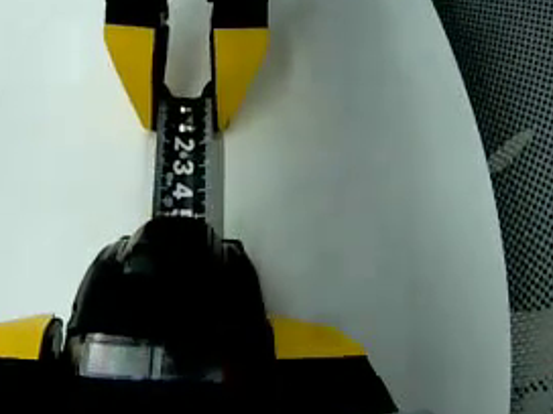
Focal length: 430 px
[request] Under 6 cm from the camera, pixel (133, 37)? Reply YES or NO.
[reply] NO
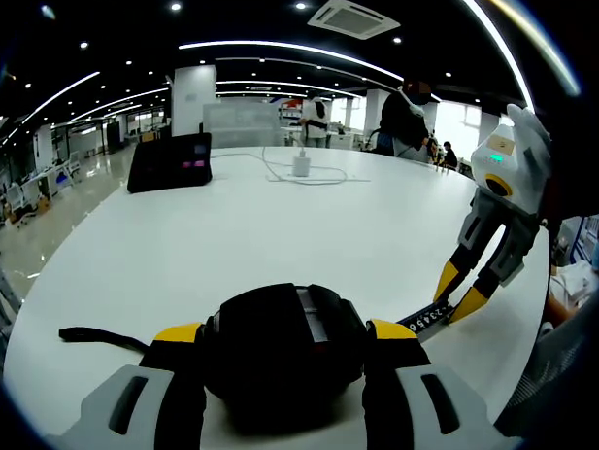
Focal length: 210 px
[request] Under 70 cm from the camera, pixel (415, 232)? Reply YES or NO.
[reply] YES
